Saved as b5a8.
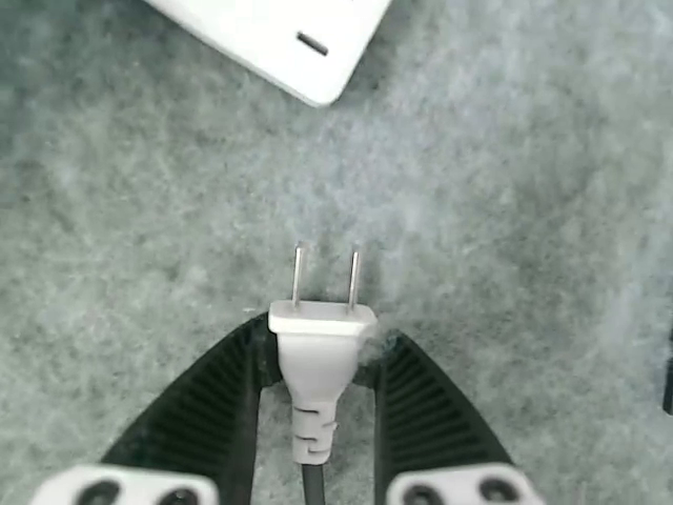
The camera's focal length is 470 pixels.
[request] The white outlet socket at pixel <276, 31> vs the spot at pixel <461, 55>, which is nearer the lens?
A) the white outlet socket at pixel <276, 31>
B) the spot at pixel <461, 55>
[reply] A
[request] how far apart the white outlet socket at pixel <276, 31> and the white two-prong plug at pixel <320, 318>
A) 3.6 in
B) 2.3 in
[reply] B
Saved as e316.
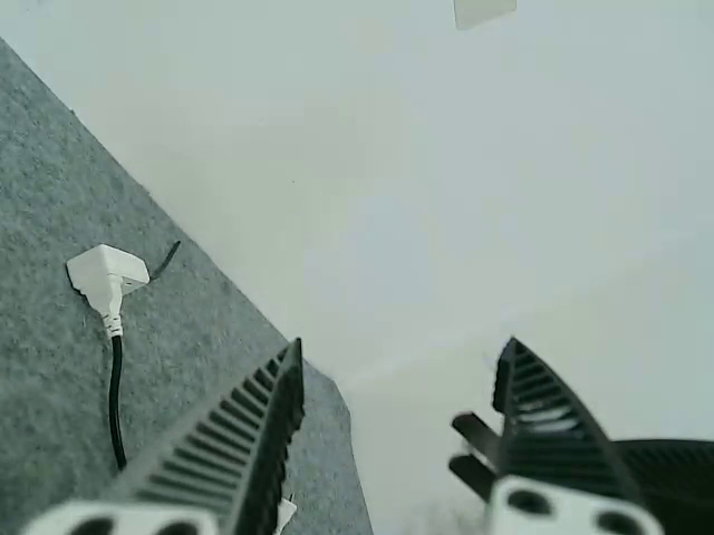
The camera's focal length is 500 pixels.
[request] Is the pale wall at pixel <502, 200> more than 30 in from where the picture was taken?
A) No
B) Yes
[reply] A
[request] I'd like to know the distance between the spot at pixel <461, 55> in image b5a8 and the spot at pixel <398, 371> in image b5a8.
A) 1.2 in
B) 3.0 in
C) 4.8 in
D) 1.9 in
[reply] B
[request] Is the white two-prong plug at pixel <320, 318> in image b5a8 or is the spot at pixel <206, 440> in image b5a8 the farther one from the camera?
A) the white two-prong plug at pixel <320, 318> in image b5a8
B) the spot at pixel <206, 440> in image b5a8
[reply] A
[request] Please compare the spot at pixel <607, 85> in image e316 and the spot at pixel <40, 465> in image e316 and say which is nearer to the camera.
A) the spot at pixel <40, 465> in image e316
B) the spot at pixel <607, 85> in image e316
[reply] A
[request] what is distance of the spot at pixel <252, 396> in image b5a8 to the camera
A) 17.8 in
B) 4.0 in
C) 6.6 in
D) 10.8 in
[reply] B
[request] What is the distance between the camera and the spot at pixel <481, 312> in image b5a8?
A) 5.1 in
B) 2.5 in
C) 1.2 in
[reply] A
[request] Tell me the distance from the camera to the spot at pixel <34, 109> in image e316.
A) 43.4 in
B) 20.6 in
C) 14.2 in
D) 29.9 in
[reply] C
